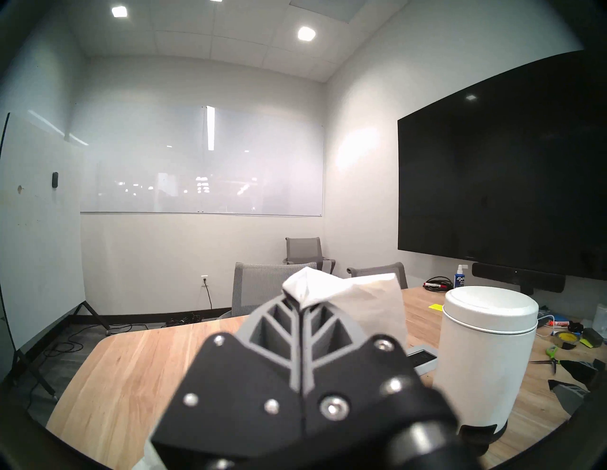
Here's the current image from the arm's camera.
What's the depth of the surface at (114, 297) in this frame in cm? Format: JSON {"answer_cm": 219}
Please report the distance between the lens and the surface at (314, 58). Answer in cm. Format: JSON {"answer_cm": 247}
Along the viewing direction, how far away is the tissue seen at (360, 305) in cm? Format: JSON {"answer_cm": 12}
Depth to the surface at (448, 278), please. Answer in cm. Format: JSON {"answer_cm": 141}
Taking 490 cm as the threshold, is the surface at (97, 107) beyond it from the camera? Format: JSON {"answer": false}
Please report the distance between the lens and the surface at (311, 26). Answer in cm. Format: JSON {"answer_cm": 196}
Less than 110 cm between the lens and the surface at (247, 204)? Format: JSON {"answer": false}
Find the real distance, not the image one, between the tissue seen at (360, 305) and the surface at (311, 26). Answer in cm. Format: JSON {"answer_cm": 275}
